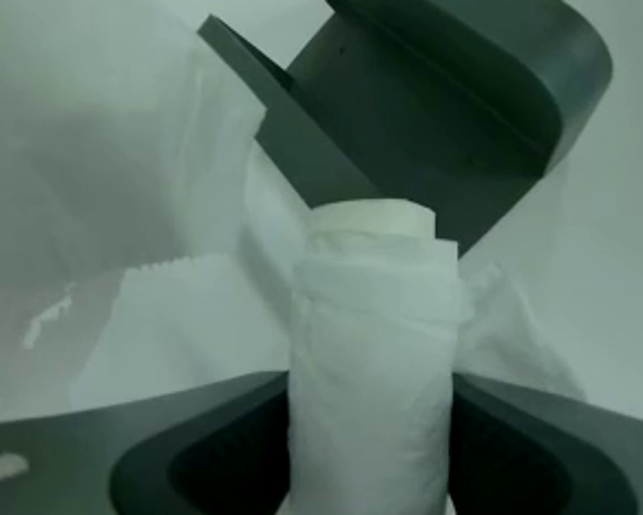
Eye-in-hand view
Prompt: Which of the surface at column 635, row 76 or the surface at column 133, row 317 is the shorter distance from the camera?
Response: the surface at column 635, row 76

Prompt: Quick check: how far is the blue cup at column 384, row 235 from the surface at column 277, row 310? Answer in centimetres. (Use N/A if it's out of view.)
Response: N/A

